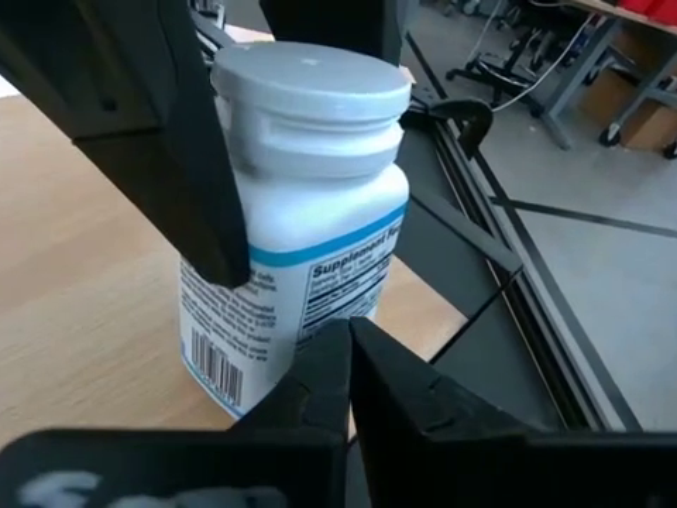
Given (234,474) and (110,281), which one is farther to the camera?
(110,281)

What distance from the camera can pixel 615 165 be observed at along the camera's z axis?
2966 millimetres

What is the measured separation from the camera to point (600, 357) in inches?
65.83

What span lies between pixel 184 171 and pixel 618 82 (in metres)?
3.79

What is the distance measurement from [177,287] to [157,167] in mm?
85

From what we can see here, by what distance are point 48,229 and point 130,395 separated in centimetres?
6.9

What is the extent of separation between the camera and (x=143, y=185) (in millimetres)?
75

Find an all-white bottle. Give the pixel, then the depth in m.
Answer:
(299, 213), 0.083 m

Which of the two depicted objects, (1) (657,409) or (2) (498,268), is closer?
(2) (498,268)

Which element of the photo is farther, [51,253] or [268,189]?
[51,253]

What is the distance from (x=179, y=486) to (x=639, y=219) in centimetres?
298.5

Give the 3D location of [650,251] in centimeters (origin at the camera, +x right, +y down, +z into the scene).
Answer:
(151.2, -1.0, 233.1)

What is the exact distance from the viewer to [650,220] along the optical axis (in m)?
2.57

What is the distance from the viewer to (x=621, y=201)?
2628 millimetres

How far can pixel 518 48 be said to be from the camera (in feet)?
10.10

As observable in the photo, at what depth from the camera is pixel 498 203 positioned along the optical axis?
7.250 ft

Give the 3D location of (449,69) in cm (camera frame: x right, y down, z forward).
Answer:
(75.0, -126.2, 318.8)

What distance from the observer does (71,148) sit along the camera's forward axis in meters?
0.18
